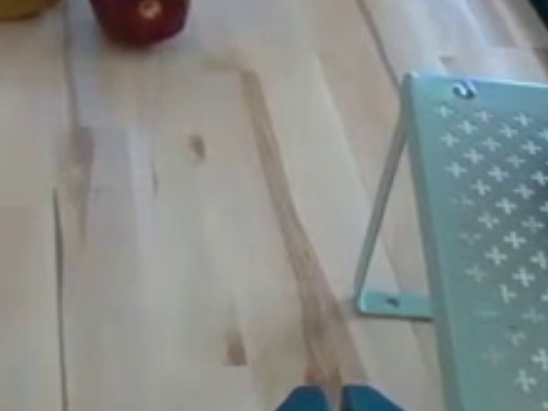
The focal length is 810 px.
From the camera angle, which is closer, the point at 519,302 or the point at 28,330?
the point at 519,302

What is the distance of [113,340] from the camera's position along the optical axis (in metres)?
0.383

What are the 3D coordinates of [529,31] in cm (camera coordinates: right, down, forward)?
(18.7, -12.6, 61.0)

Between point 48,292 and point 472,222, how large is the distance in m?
0.219

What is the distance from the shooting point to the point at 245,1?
1.941 feet

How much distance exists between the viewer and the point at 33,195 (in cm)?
44.1

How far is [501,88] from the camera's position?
0.329m

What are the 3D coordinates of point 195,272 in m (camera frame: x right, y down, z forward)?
(-0.040, 0.035, 0.418)

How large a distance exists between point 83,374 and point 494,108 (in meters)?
0.213

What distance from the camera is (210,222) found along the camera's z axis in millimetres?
443

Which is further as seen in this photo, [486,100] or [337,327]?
[337,327]

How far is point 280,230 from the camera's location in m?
0.444

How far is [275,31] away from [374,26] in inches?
2.88

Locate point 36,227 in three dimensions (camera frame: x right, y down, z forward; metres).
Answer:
(-0.124, 0.012, 0.426)

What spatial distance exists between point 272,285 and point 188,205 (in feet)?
0.229

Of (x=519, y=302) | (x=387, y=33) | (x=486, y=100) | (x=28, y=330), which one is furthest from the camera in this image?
(x=387, y=33)

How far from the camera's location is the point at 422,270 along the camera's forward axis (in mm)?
435

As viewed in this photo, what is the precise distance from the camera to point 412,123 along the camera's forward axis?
313mm

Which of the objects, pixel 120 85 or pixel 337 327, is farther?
pixel 120 85

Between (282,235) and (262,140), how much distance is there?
0.075 metres

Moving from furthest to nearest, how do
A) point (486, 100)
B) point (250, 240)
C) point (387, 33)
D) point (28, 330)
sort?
point (387, 33)
point (250, 240)
point (28, 330)
point (486, 100)

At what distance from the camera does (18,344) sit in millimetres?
376

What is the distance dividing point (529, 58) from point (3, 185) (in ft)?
1.204
